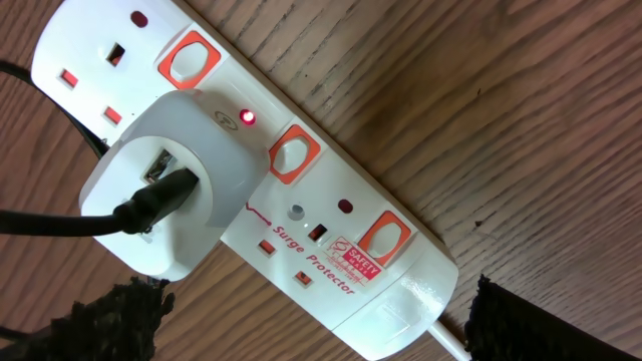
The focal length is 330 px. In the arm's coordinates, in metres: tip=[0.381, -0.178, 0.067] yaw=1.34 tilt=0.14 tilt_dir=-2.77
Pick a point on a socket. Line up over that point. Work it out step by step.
Socket: pixel (331, 250)
Going straight down, the gripper lands at: (327, 227)
Gap right in the image ≈ 0.002 m
Gap up in the image ≈ -0.010 m
Image right, in the arm's axes = (cos(yaw), sin(yaw)) = (cos(1.34), sin(1.34)) = (0.229, 0.973)
Image up, in the arm's axes = (-sin(yaw), cos(yaw)) = (-0.973, 0.229)
Move = gap right × image right + gap up × image up = 0.002 × (0.229, 0.973) + (-0.010) × (-0.973, 0.229) = (0.010, 0.000) m
New position = tip + move = (0.381, -0.178) + (0.010, 0.000) = (0.391, -0.178) m
Distance to move = √(0.010² + 0.000²) = 0.010 m
Lined up before the move (within 0.02 m)? 0.010 < 0.02, so yes
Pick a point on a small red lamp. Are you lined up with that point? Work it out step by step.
Small red lamp: pixel (247, 118)
Going straight down, the gripper lands at: (327, 227)
Gap right in the image ≈ -0.032 m
Gap up in the image ≈ 0.046 m
Image right, in the arm's axes = (cos(yaw), sin(yaw)) = (cos(1.34), sin(1.34)) = (0.229, 0.973)
Image up, in the arm's axes = (-sin(yaw), cos(yaw)) = (-0.973, 0.229)
Move = gap right × image right + gap up × image up = -0.032 × (0.229, 0.973) + 0.046 × (-0.973, 0.229) = (-0.052, -0.021) m
New position = tip + move = (0.381, -0.178) + (-0.052, -0.021) = (0.329, -0.199) m
Distance to move = √((-0.052)² + (-0.021)²) = 0.056 m
Lined up (within 0.02 m)? 0.056 ≥ 0.02, so no
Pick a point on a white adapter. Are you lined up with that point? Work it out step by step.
White adapter: pixel (189, 237)
Going straight down, the gripper lands at: (327, 227)
Gap right in the image ≈ -0.044 m
Gap up in the image ≈ 0.010 m, ignoring height (the point only appears below the landing spot because of the viewpoint)
Image right, in the arm's axes = (cos(yaw), sin(yaw)) = (cos(1.34), sin(1.34)) = (0.229, 0.973)
Image up, in the arm's axes = (-sin(yaw), cos(yaw)) = (-0.973, 0.229)
Move = gap right × image right + gap up × image up = -0.044 × (0.229, 0.973) + 0.010 × (-0.973, 0.229) = (-0.020, -0.041) m
New position = tip + move = (0.381, -0.178) + (-0.020, -0.041) = (0.361, -0.219) m
Distance to move = √((-0.020)² + (-0.041)²) = 0.046 m
Lined up (within 0.02 m)? 0.046 ≥ 0.02, so no
